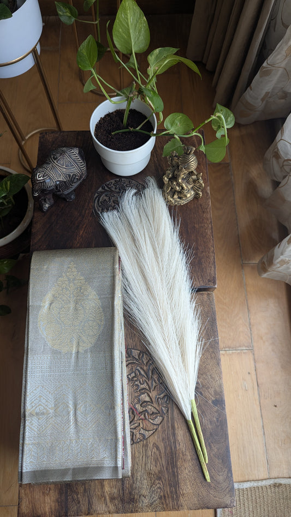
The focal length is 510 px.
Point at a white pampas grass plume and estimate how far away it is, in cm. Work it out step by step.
Location: (159, 293)
Edge pixels: (130, 188), (209, 479)
Apparent span = sqrt((209 - 130)^2 + (479 - 188)^2) = 302 px
Physical span ≈ 51.8 cm
Distance from the camera = focal length * physical span / apparent span = 510 * 51.8 / 302 = 87.5 cm
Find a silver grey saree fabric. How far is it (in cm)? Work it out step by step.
Location: (75, 370)
Edge pixels: (73, 480), (76, 249)
Apparent span = sqrt((76 - 73)^2 + (480 - 249)^2) = 231 px
Physical span ≈ 34.8 cm
Distance from the camera = focal length * physical span / apparent span = 510 * 34.8 / 231 = 76.8 cm
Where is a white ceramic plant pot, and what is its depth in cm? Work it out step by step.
Location: (123, 157)
Edge pixels: (114, 97), (130, 175)
Apparent span = sqrt((130 - 114)^2 + (175 - 97)^2) = 80 px
Physical span ≈ 13.6 cm
Distance from the camera = focal length * physical span / apparent span = 510 * 13.6 / 80 = 86.7 cm
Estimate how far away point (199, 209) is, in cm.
93.7
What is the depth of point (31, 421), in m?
0.743
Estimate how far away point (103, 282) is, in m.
0.808
